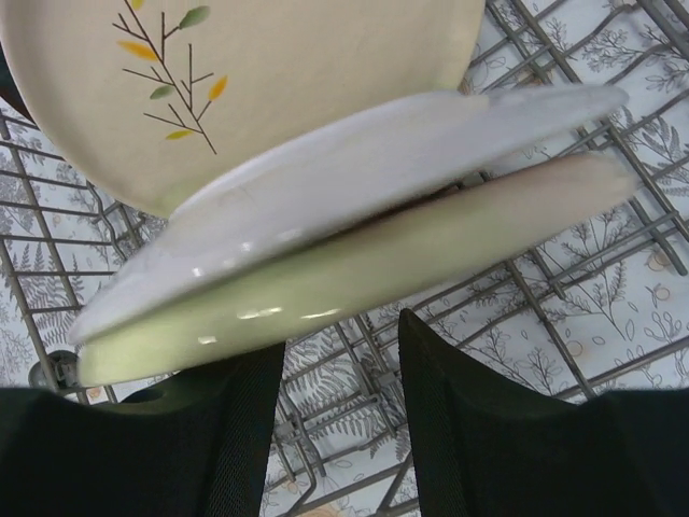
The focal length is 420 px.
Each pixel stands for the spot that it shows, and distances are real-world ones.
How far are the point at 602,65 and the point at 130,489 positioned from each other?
0.295 m

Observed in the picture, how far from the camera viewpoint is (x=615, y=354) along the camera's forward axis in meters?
0.238

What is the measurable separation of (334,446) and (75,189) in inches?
12.86

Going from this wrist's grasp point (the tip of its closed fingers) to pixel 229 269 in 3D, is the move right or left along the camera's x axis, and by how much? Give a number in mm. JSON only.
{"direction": "left", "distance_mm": 20}

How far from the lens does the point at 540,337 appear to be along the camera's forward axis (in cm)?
25.2

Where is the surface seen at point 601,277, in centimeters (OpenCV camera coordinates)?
(14.8, 0.8, 24.2)

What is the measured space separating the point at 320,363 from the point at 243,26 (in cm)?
21.1

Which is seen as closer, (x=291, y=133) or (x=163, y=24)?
(x=163, y=24)

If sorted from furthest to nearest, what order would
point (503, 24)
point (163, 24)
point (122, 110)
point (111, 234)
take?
point (111, 234) → point (503, 24) → point (122, 110) → point (163, 24)

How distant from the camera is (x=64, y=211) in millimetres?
333

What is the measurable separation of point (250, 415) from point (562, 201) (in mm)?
80

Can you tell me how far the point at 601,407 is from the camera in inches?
1.42

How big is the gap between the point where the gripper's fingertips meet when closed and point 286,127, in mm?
126

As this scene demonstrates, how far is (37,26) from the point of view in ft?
0.494

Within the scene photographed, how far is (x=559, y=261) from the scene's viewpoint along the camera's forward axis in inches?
9.77

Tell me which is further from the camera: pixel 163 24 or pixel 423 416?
pixel 163 24

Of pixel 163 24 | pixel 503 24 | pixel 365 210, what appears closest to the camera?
pixel 365 210

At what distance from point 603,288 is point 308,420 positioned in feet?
0.685

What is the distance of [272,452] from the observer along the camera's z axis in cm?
30.7

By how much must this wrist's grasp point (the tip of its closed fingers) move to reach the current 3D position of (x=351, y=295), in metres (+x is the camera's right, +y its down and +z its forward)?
(0.003, -0.013, -0.071)

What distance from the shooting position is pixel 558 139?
24.8 cm

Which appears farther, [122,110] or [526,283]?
[526,283]

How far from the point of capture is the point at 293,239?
2.99 inches

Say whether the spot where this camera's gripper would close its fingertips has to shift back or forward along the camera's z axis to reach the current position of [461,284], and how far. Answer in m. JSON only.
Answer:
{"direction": "forward", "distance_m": 0.115}

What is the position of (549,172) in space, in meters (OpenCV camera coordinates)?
(0.043, -0.019, 0.087)

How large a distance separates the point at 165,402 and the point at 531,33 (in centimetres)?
28.5

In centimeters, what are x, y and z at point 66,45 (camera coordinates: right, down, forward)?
(-10.7, -8.3, 16.0)
